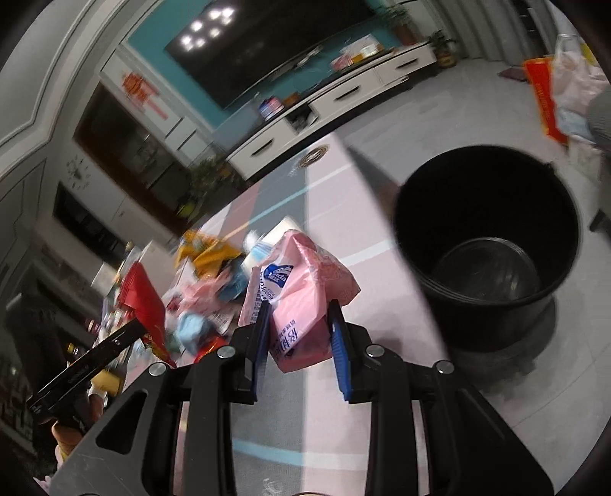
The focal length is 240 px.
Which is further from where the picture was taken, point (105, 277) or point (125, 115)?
point (125, 115)

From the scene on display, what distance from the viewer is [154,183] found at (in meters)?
2.932

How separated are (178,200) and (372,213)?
12.143 ft

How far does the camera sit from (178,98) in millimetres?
1670

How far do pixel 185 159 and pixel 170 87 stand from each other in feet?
2.658

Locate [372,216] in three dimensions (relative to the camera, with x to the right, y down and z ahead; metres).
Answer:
(0.087, -0.040, 0.286)

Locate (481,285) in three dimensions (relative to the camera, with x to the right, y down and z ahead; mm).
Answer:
(282, 59, 289)

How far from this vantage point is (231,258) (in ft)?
1.074

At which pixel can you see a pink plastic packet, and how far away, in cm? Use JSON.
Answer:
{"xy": [302, 282], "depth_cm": 9.8}

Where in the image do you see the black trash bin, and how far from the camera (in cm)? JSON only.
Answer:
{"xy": [493, 244], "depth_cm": 30.4}

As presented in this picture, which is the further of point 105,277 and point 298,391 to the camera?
point 105,277

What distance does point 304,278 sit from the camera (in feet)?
0.321

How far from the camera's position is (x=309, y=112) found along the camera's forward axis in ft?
5.609

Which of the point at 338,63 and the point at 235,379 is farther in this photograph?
the point at 338,63

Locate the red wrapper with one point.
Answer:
[143, 298]

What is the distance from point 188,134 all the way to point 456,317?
2.481 meters

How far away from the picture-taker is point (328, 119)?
170.2cm

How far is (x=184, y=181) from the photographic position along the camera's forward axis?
11.606 feet

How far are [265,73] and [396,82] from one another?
110.5cm

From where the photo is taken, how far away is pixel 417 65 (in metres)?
1.336
